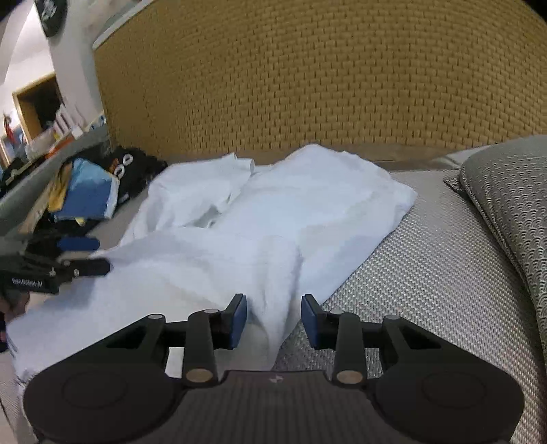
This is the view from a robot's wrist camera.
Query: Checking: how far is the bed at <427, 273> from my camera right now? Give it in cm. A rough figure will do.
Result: 17 cm
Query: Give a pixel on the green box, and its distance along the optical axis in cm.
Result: not found
